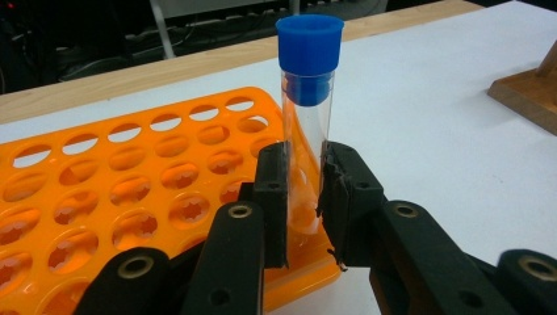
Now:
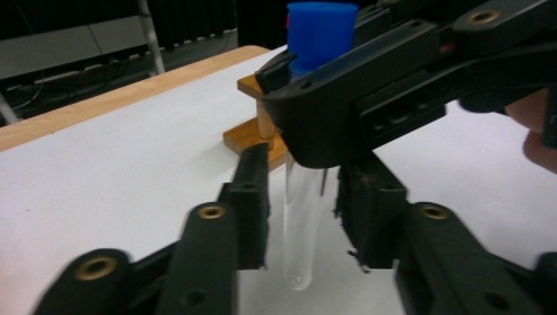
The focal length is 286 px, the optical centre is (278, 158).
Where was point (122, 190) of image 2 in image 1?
[390, 119]
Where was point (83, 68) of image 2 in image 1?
[224, 18]
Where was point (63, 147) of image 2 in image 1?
hidden
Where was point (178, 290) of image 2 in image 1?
on the gripper
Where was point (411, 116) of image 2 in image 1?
moved
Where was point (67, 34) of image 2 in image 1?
out of view
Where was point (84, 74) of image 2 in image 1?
[224, 23]
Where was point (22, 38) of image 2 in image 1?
out of view
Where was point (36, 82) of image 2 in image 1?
[188, 25]
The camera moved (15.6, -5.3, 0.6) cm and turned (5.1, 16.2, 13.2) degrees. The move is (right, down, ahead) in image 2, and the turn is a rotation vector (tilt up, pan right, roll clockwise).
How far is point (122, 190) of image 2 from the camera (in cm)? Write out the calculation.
In image 1: (390, 119)
Lens distortion: small
With the camera's turn undone = (390, 119) rotated by (-5.1, -16.2, -13.2) degrees = (296, 132)
Parallax in x = 296 - 122 = 174 px
Pixels from centre = 296 - 278 = 18 px
Depth = (focal length * move right - pixels from centre * move ahead) / parallax = (286 * 15.6 - 18 * 0.6) / 174 = (4461.6 - 10.8) / 174 = 4450.8 / 174 = 25.6 cm
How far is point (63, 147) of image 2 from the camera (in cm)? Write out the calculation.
In image 1: hidden, so can't triangulate
Depth: about 30.1 cm
